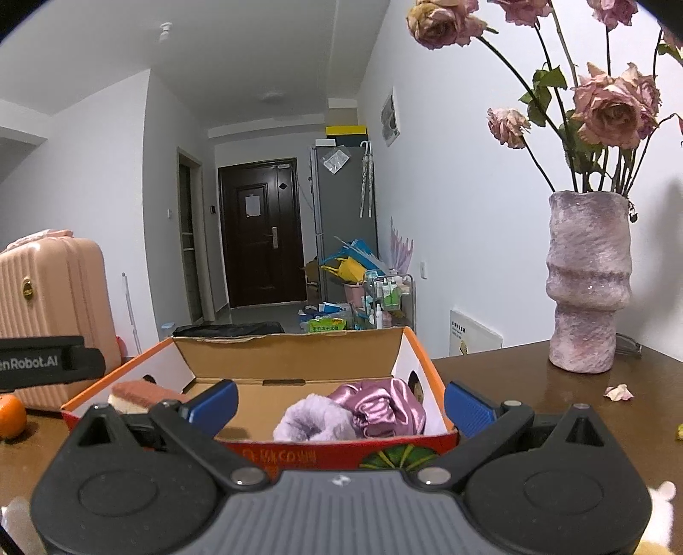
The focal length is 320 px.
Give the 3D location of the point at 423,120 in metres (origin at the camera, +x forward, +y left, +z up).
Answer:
(1.369, -0.410, 0.948)

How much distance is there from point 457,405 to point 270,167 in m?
4.75

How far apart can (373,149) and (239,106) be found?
2070 mm

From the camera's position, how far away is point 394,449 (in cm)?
17.3

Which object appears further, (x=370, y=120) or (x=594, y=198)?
(x=370, y=120)

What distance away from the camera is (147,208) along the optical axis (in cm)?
224.9

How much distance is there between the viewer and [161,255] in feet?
8.39

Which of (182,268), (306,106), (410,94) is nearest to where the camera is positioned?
(410,94)

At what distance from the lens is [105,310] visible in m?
0.38

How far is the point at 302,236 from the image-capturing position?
452.2 cm

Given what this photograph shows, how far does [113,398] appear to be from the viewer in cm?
20.9

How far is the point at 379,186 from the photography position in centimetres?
255.6

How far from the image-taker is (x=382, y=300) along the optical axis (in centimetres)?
184.5

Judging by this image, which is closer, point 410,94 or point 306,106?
point 410,94

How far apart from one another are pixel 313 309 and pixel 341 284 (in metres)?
0.50

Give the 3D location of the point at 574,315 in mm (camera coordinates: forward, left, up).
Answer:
(341, -309, -9)

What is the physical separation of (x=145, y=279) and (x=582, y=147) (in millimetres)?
2798

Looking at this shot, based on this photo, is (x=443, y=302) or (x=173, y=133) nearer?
(x=443, y=302)

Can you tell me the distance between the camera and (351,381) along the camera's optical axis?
406 mm

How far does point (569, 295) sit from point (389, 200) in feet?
6.88

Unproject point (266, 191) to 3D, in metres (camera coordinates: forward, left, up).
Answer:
(4.320, 1.109, 1.704)

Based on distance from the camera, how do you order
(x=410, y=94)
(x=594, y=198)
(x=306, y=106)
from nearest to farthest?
(x=594, y=198)
(x=410, y=94)
(x=306, y=106)

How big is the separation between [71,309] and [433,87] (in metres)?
1.54
